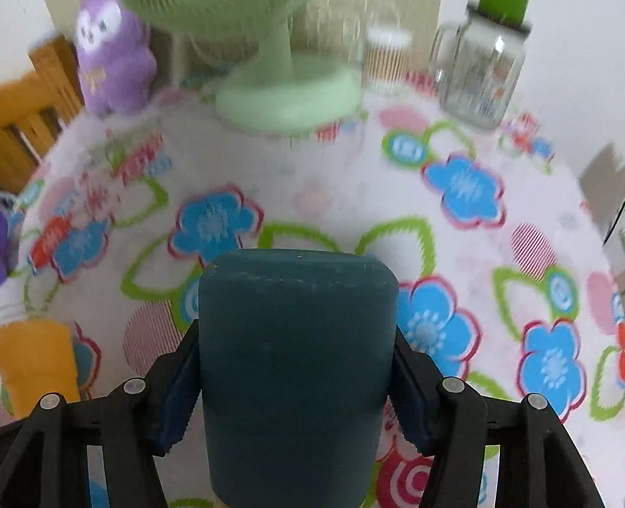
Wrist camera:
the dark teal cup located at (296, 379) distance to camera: 7.9 cm
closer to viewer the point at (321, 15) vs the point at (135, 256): the point at (135, 256)
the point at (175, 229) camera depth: 23.0 cm
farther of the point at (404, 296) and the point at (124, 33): the point at (124, 33)
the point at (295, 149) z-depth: 27.4 cm
